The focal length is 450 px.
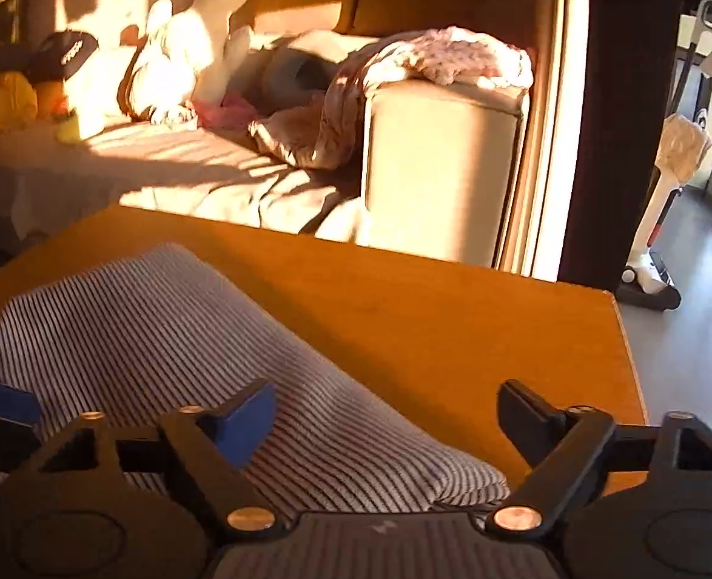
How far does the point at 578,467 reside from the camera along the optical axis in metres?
0.06

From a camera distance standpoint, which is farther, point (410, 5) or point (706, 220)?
point (706, 220)

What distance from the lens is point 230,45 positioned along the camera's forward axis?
3.915 ft

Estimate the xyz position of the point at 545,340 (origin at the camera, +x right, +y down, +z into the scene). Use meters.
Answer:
(0.143, 0.039, 0.321)

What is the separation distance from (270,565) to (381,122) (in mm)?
687

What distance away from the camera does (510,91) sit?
662 millimetres

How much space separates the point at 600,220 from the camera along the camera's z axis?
1.09 m

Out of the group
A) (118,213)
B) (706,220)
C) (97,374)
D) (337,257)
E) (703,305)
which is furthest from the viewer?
(706,220)

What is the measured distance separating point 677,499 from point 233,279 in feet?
1.19

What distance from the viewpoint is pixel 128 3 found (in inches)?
62.95

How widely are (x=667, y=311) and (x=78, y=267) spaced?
5.631 ft

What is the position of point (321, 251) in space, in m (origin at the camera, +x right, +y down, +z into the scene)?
(-0.033, -0.036, 0.429)

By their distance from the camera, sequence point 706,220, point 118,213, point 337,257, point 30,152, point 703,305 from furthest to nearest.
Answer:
point 706,220
point 703,305
point 30,152
point 118,213
point 337,257

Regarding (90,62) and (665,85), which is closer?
(665,85)

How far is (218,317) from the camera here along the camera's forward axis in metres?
0.24

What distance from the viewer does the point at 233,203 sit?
814 mm

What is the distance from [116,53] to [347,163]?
4.717 ft

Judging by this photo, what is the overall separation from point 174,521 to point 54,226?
4.409ft

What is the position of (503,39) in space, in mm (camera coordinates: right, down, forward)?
(433, -748, 1161)

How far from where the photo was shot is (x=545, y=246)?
3.367 ft

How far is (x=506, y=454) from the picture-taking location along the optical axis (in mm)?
231

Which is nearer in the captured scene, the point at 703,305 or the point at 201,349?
the point at 201,349

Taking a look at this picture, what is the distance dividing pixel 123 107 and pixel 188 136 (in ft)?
2.27
